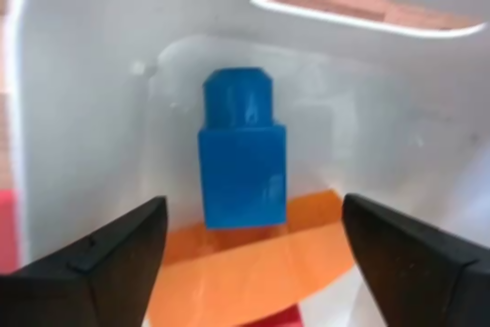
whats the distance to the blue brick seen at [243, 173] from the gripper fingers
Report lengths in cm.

1.7 cm.

